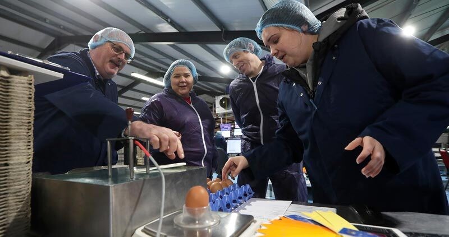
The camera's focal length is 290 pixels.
Input: the metal stand at (129, 154), width
Output: 10.9 cm.
Input: Find the distance between the metal stand at (129, 154) and the camera.
Output: 75.8 cm.
Input: I'm curious how wide the woman in purple jacket at (183, 116) is.
Output: 48.9 cm.
Input: the depth at the yellow paper at (330, 220)?
Output: 71.6 cm.
Input: Calculate the distance from the woman in purple jacket at (183, 116) to the metal stand at (129, 154).
Output: 125.8 cm.
